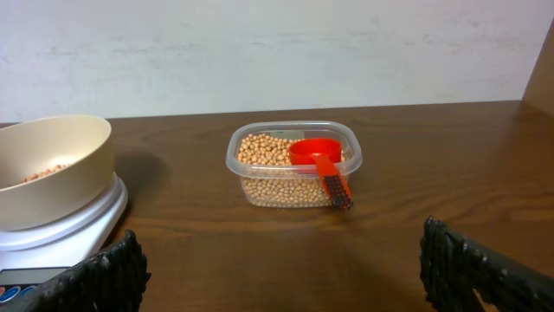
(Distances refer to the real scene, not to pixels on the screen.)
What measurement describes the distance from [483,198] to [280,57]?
0.405 meters

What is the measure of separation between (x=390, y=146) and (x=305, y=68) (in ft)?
0.742

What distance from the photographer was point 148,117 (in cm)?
60.8

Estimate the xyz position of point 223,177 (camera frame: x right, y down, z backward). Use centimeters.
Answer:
(-7.5, 3.3, -41.5)

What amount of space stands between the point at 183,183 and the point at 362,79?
0.409m

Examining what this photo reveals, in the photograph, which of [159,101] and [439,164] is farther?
[159,101]

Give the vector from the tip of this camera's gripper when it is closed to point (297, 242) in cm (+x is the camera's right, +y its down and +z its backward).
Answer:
(2.5, 6.1, -21.2)

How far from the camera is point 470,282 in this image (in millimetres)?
66

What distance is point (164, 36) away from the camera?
529 mm

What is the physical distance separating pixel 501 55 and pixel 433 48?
14.5 cm

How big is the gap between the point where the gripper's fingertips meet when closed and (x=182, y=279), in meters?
0.219

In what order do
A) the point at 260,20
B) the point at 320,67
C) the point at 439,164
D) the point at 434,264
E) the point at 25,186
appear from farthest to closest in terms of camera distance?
1. the point at 320,67
2. the point at 260,20
3. the point at 439,164
4. the point at 25,186
5. the point at 434,264

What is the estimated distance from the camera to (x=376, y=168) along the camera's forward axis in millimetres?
418

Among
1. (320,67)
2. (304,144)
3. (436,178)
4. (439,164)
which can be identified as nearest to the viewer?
(304,144)

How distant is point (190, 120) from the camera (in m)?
0.590

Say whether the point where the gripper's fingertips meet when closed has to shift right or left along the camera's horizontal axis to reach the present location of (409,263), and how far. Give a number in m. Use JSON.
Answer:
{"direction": "right", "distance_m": 0.134}

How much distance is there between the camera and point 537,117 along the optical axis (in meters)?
0.536

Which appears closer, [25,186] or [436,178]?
[25,186]

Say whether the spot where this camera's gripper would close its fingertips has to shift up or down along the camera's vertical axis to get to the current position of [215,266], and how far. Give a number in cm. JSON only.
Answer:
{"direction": "down", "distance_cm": 7.9}

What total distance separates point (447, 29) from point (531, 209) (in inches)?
14.39

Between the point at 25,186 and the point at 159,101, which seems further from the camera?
the point at 159,101

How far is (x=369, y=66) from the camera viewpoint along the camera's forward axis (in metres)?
0.566

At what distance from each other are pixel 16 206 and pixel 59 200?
0.100ft

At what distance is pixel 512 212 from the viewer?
0.329 metres

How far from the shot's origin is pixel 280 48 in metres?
0.544

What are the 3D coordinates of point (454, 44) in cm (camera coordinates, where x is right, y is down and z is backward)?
(35.4, -21.6, -54.8)

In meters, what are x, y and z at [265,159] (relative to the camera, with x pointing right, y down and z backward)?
(-0.011, 0.007, -0.355)
